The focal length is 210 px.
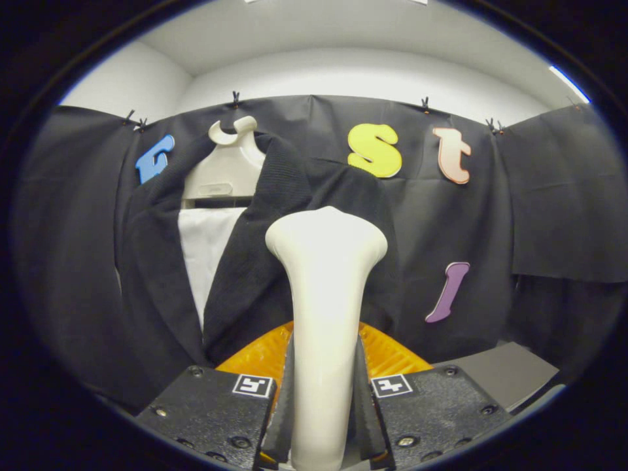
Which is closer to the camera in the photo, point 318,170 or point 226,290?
point 226,290

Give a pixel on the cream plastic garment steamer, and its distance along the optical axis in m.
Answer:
[326,294], 0.114 m

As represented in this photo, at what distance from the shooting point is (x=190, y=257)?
219 mm

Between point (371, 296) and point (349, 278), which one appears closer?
point (349, 278)

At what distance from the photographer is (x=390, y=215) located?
0.806ft

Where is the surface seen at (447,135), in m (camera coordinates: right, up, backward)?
(0.516, 0.464, -0.639)

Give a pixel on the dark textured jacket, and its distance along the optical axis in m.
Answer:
(243, 275), 0.197 m

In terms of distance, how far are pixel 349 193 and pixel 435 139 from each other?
696mm

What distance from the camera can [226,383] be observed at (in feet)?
0.186

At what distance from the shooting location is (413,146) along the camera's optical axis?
26.04 inches

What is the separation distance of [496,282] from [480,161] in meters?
0.594

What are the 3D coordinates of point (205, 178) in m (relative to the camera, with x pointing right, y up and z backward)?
(-0.141, 0.086, -0.244)

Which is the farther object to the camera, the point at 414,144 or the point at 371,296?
the point at 414,144

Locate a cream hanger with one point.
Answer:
[228,167]

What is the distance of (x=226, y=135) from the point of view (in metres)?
0.244

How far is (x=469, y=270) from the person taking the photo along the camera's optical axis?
684mm

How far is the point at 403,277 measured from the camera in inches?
25.57

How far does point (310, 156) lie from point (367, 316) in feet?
2.009

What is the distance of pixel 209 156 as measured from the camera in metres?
0.250

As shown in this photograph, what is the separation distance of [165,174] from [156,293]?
0.556 ft
